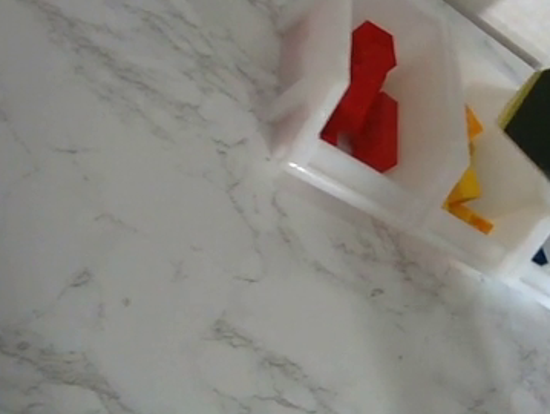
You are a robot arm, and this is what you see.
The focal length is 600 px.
If you measured from the camera, would the point at (449, 175) or the table near (94, 32) be closer?
A: the point at (449, 175) B: the table near (94, 32)
B
Tell me the distance from the viewpoint to the point at (0, 187).
A: 29.2 centimetres B: 59.3 centimetres
A
How far is the table near (94, 32) to the point at (299, 80)?
A: 14.0 centimetres B: 28.1 centimetres C: 56.5 centimetres
A
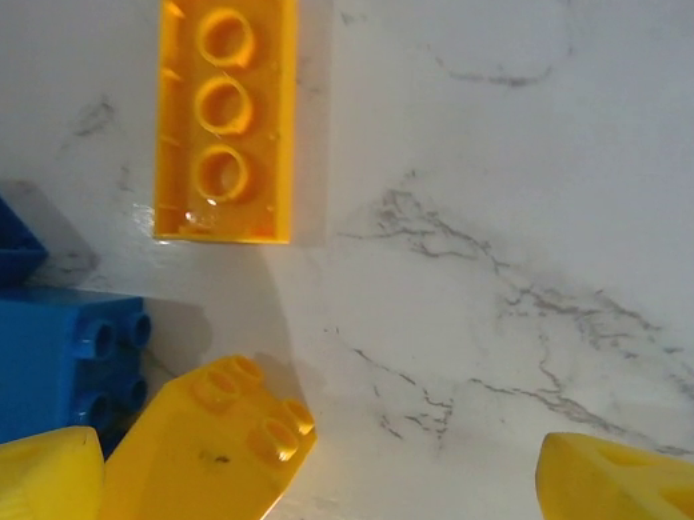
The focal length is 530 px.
If you measured from the camera, would the flat yellow brick near (224, 99) or the tilted yellow brick near (211, 479) be closer?
A: the tilted yellow brick B: the flat yellow brick
A
Tell me the distance from the viewpoint to the point at (610, 452).
A: 5.7 centimetres B: 8.4 centimetres
B
How far is the point at (609, 391) to the flat yellow brick near (224, 99)?
A: 5.3 centimetres B: 11.0 centimetres
B
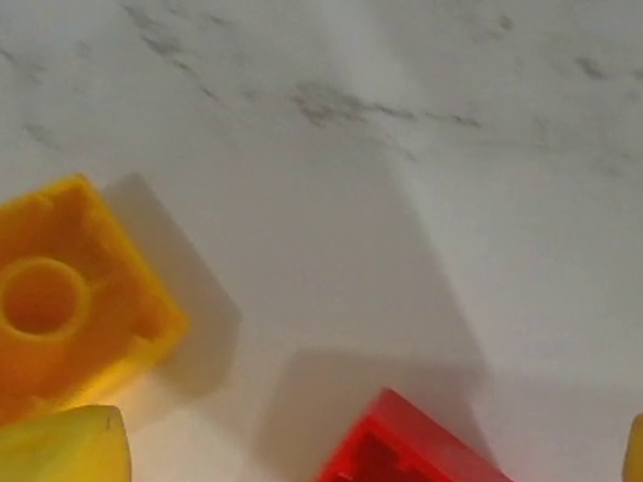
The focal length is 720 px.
Tell me the distance from the viewpoint to the tabletop near (521, 2).
A: 11.0 centimetres B: 22.2 centimetres
A
How far is the point at (534, 444) to the tabletop near (521, 2)?
A: 6.9 centimetres B: 3.6 centimetres C: 13.3 centimetres D: 1.9 centimetres
A
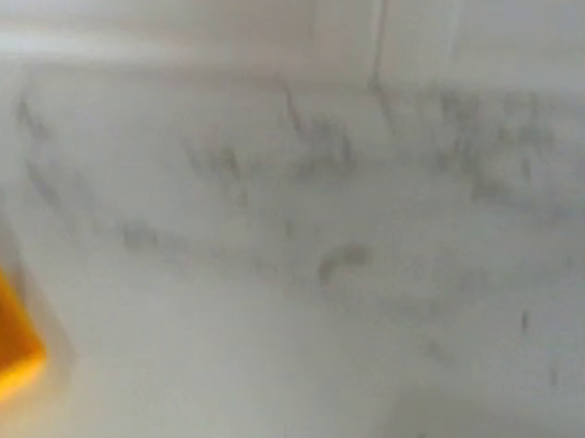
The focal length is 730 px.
Tell me the distance from the viewpoint to the point at (414, 131).
A: 32.7 centimetres B: 20.5 centimetres
B
How far is the point at (582, 212) to the point at (54, 359)?
A: 14.8 centimetres B: 10.0 centimetres
A
